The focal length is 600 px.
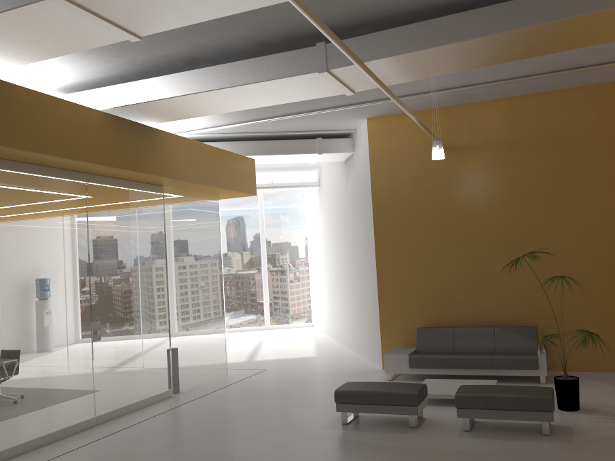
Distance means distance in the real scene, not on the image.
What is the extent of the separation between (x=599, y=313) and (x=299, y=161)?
6388 mm

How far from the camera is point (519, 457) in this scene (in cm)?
566

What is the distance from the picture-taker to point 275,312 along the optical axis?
60.8 feet

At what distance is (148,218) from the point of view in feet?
29.7

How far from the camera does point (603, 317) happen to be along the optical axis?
371 inches

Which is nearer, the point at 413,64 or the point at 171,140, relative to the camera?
the point at 413,64

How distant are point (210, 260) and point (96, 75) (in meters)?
3.97

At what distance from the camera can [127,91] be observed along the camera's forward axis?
24.8 feet

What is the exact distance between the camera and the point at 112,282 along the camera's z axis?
820cm

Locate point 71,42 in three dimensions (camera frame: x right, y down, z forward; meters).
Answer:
(-2.20, -1.76, 5.59)

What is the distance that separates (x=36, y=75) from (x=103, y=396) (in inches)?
166

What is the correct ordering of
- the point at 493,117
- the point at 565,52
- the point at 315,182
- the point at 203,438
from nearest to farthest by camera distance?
the point at 203,438
the point at 565,52
the point at 493,117
the point at 315,182

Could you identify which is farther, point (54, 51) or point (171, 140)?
point (171, 140)

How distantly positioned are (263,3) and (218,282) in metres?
6.57

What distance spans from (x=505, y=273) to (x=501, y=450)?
14.9 feet

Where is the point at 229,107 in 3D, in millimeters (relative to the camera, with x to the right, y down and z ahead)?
(-1029, -1611, 7889)

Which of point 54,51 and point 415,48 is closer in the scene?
point 54,51

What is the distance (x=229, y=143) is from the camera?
1172cm

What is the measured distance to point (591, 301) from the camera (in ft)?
31.1

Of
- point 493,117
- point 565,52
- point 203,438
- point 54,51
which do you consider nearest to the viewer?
point 54,51

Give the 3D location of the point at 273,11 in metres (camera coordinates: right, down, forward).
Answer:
(-0.35, -2.23, 6.12)

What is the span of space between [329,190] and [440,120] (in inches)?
191

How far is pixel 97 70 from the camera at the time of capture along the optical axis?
7.55 metres
